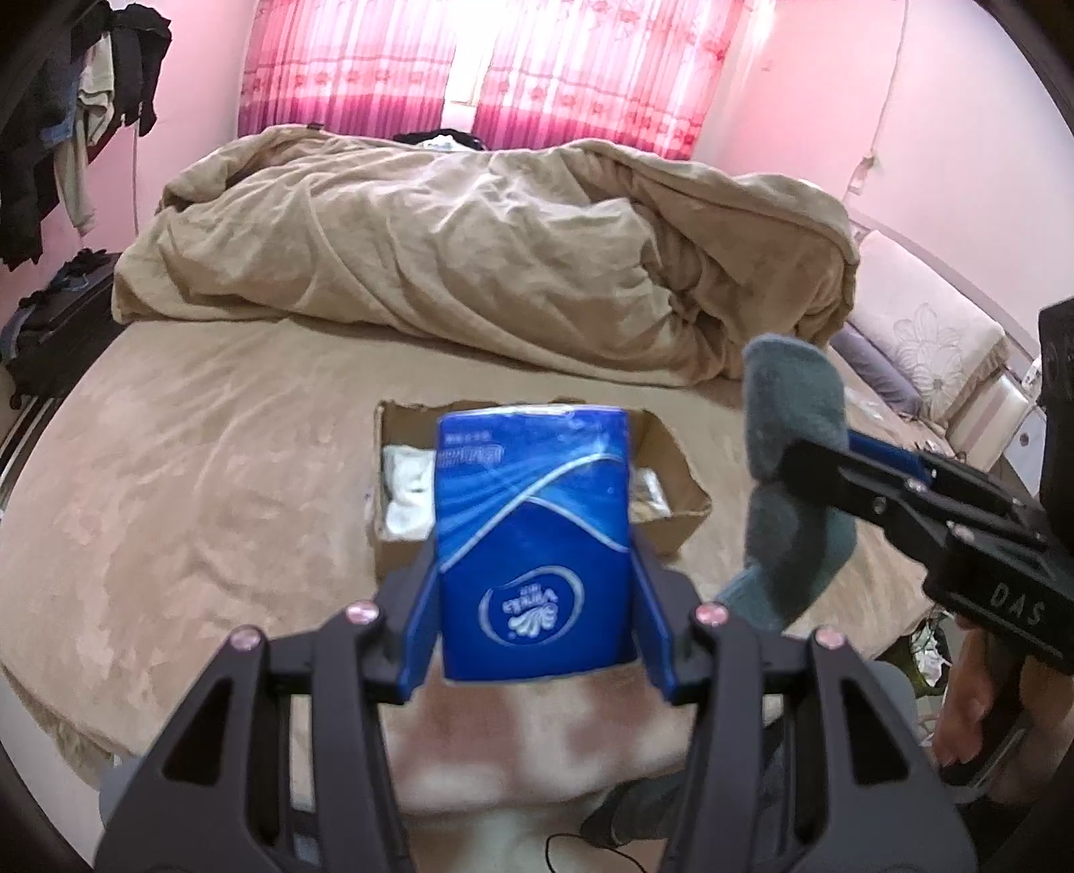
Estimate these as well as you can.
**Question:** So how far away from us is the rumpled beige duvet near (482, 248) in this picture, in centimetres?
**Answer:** roughly 45.3 cm

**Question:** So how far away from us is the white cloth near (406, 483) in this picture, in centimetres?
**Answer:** roughly 28.9 cm

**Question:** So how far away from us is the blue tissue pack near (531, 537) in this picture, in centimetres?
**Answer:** roughly 9.8 cm

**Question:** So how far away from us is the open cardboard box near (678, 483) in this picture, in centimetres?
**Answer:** roughly 34.4 cm

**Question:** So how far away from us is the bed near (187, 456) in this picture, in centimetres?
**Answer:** roughly 28.0 cm

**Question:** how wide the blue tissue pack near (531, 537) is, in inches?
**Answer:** roughly 2.0 in

